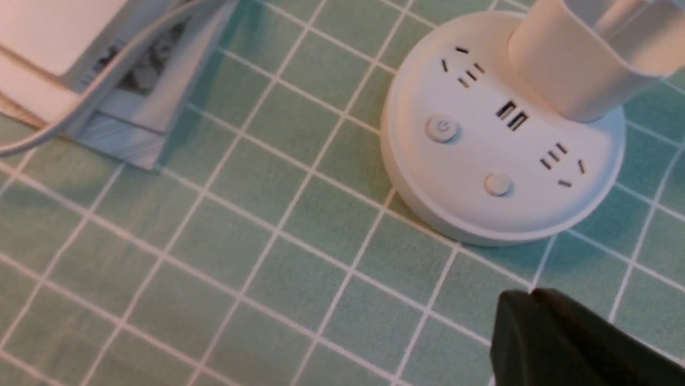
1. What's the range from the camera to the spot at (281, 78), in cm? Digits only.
29.3
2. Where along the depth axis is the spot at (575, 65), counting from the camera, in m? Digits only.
0.233
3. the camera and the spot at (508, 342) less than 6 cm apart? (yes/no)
No
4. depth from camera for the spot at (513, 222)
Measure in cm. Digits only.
25.3
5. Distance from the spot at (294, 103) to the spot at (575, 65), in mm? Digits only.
152
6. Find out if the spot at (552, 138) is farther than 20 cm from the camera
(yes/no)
Yes
